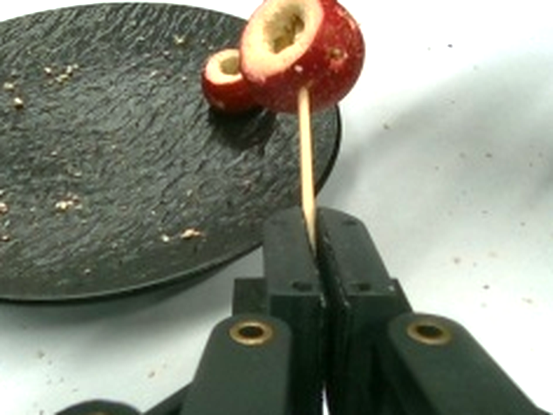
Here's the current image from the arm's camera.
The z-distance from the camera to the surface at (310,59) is 110 millimetres.
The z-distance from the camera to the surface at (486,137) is 259 millimetres.
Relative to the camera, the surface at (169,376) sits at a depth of 160 millimetres.
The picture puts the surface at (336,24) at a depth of 112 millimetres.
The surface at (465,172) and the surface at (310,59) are 152 millimetres apart.
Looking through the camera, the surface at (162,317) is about 175 millimetres away.
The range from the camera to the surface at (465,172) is 239 millimetres.
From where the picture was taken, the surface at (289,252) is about 90 millimetres away.
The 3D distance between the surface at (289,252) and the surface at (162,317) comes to 99 millimetres.
